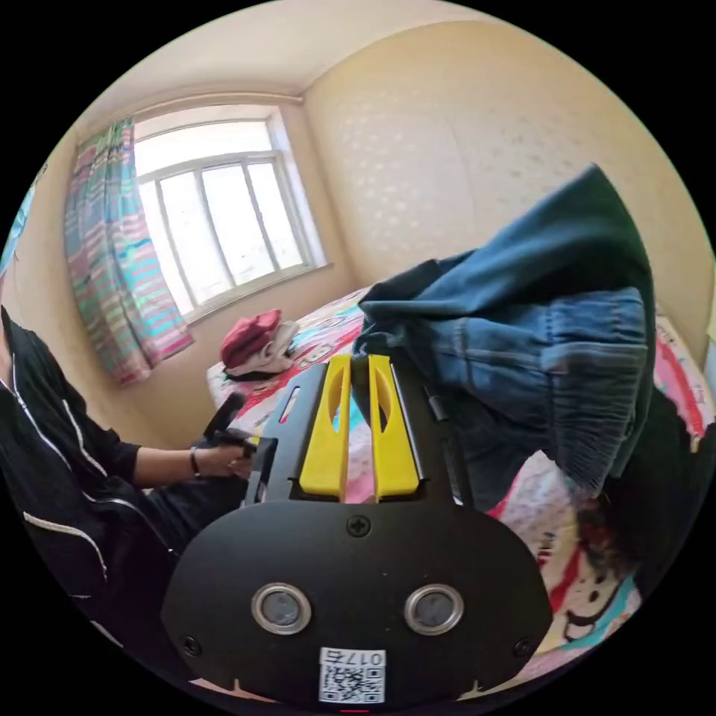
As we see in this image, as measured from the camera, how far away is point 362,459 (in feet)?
1.314

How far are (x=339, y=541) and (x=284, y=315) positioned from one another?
6.461 ft

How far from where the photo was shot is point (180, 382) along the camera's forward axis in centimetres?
132.8

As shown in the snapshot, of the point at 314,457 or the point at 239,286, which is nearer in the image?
the point at 314,457

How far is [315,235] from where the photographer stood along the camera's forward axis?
6.474 feet

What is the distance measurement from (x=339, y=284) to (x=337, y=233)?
61.4 centimetres

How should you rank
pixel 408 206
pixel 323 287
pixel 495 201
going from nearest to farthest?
pixel 495 201 < pixel 408 206 < pixel 323 287

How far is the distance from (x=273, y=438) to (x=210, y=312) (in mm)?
1802

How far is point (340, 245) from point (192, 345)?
5.968 feet

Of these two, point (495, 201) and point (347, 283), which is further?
point (347, 283)

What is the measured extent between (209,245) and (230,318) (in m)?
0.735

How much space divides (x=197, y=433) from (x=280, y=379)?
1.435m

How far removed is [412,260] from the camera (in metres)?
1.737

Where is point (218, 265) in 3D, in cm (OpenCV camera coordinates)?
(-125.9, -89.9, 151.2)

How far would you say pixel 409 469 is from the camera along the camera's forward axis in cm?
6.4

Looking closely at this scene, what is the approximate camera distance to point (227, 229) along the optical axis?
148.3 cm

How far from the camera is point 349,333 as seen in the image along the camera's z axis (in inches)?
39.12

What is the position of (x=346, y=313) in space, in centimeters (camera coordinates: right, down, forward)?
(-7.6, -32.5, 129.4)

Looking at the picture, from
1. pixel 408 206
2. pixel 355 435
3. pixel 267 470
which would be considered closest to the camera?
pixel 267 470

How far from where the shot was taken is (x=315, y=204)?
1835mm

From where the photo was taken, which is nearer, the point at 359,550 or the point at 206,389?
the point at 359,550

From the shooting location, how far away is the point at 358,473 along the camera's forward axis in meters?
0.371

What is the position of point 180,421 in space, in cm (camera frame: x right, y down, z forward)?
(-151.6, 47.0, 136.8)
